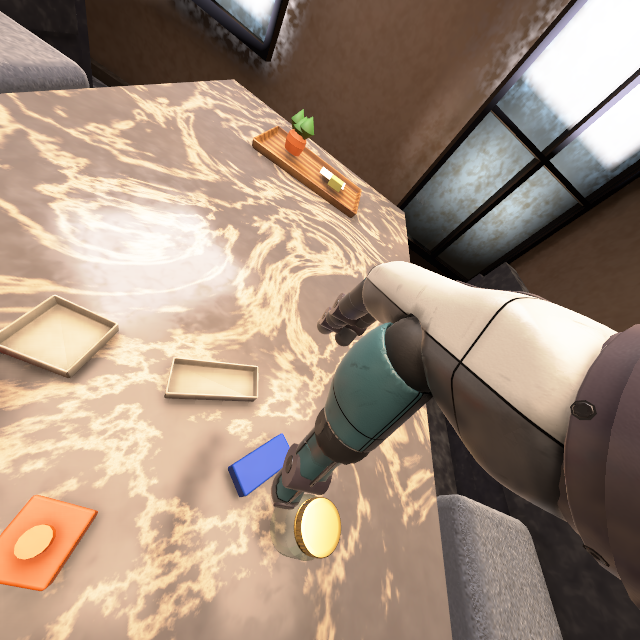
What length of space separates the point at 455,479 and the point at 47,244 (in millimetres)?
1570

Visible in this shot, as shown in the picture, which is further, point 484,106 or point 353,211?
point 484,106

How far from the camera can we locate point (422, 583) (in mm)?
425

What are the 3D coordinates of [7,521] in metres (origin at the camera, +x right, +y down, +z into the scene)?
(-0.316, 0.204, 0.251)

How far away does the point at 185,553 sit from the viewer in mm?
302

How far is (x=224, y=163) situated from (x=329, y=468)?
966 millimetres

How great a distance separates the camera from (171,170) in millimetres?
666

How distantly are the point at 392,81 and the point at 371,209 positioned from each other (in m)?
1.066

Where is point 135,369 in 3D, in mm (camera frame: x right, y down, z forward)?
(-281, 75, 379)

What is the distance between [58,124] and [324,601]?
103.8cm

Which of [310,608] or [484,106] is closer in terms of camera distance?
[310,608]

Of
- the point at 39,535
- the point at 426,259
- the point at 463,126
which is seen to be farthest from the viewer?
the point at 426,259

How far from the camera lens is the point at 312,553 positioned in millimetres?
291

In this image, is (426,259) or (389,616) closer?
(389,616)

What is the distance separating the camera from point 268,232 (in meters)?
0.739

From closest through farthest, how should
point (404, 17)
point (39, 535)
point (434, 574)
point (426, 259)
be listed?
point (39, 535) → point (434, 574) → point (404, 17) → point (426, 259)

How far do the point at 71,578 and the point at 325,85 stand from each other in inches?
94.72

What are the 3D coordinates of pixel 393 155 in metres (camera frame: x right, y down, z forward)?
(0.569, -1.273, 1.923)

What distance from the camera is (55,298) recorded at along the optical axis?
361mm

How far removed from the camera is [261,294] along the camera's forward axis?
592 millimetres

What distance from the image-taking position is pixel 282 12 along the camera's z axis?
1.458 meters

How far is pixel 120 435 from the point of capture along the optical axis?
330 millimetres

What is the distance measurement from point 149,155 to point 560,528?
163.1 cm
